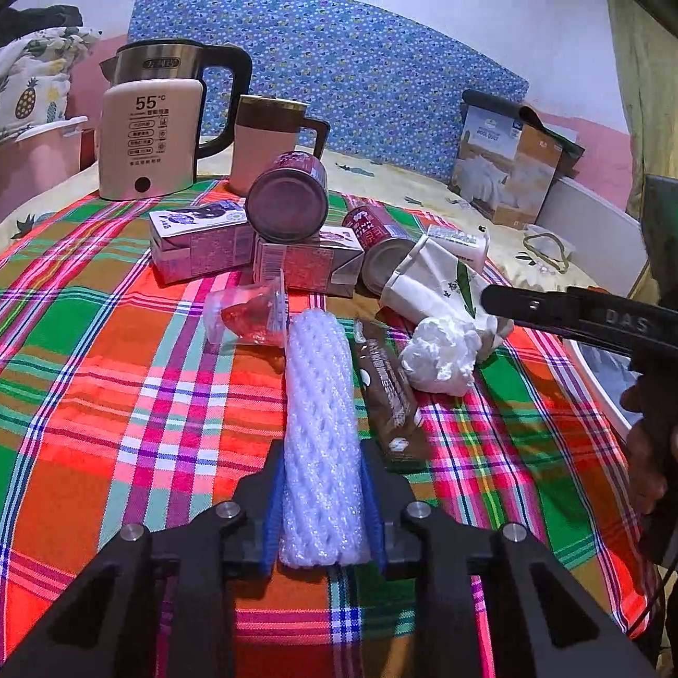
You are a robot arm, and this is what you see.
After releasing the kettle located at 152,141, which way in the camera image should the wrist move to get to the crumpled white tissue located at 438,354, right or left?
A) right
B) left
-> A) right
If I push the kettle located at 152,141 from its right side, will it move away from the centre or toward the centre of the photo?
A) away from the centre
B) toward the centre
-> A) away from the centre
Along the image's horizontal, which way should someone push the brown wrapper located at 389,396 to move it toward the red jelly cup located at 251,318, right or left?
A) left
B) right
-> A) left
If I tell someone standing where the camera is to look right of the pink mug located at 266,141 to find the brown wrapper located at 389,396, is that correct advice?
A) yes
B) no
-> A) yes
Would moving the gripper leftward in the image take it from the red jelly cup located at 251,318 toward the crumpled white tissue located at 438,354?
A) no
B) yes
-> A) no
